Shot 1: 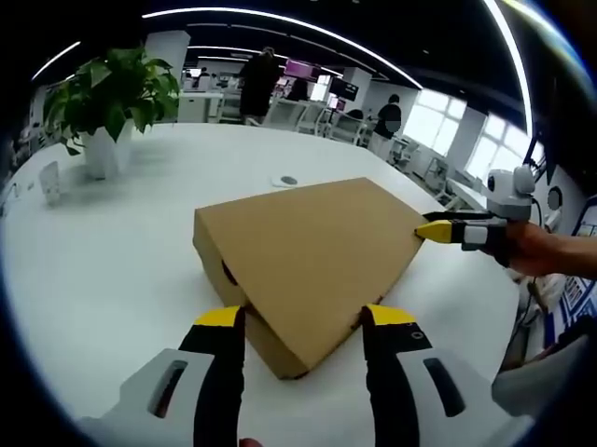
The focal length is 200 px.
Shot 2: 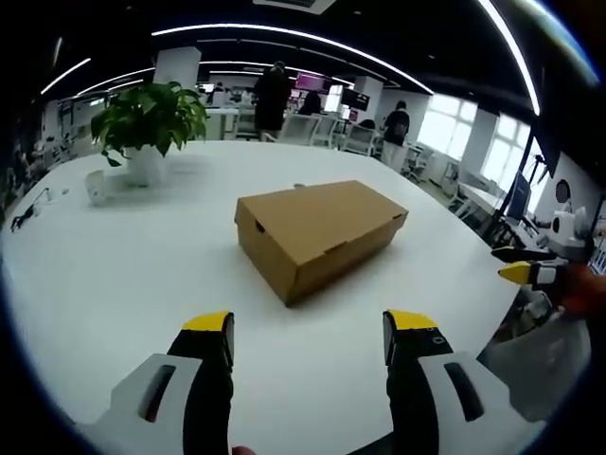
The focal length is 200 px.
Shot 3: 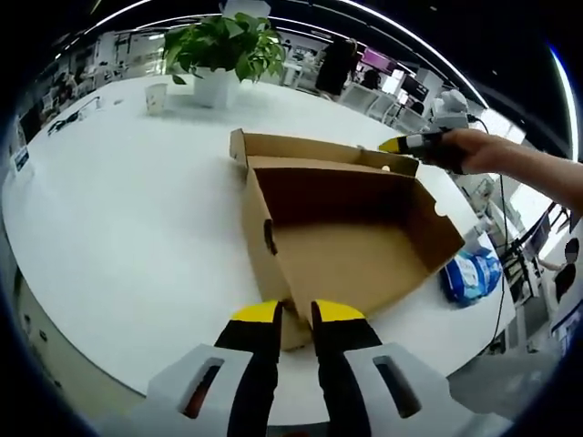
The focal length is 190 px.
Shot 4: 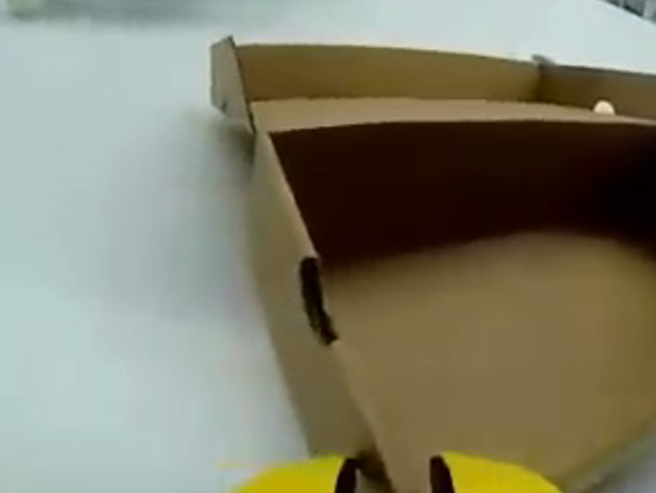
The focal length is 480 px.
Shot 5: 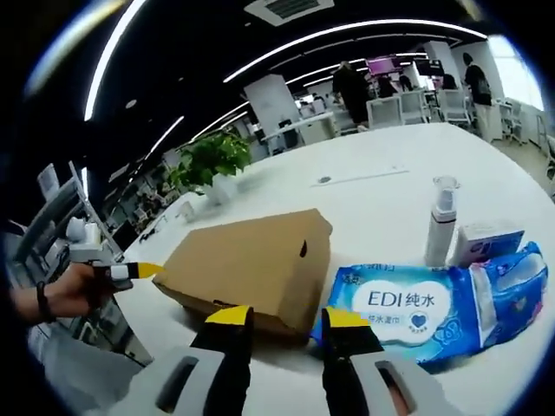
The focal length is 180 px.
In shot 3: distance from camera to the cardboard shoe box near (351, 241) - 25.5 cm
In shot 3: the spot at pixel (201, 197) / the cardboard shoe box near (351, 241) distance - 21.6 cm
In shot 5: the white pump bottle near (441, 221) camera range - 14.0 cm
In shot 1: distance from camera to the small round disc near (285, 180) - 45.8 cm
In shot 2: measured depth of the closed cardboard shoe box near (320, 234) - 25.6 cm
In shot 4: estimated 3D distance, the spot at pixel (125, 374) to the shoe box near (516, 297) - 20.3 cm
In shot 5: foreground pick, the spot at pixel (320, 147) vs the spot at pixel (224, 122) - the spot at pixel (320, 147)
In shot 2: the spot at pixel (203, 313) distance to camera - 21.7 cm
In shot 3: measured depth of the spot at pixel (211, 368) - 4.9 cm
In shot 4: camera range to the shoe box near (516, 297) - 24.5 cm
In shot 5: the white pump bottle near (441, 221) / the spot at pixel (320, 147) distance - 85.4 cm
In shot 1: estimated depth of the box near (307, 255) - 14.3 cm
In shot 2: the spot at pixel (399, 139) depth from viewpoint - 316.3 cm
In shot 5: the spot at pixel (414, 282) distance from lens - 15.4 cm
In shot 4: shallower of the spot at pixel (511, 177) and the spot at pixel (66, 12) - the spot at pixel (511, 177)
